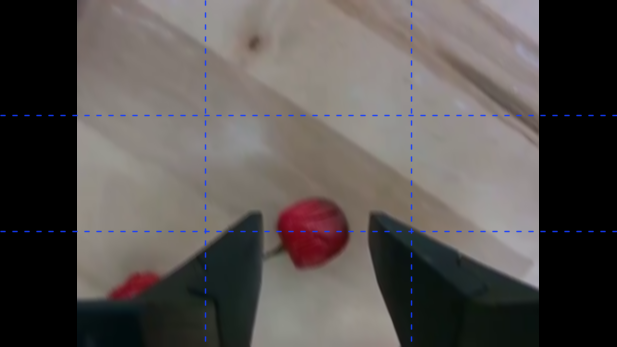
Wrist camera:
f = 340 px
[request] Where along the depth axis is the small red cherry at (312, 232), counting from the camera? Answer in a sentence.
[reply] The camera depth at the small red cherry at (312, 232) is 0.112 m.
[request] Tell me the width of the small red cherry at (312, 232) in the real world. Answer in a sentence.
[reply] A gripper closing on the small red cherry at (312, 232) needs an opening of about 0.024 m.
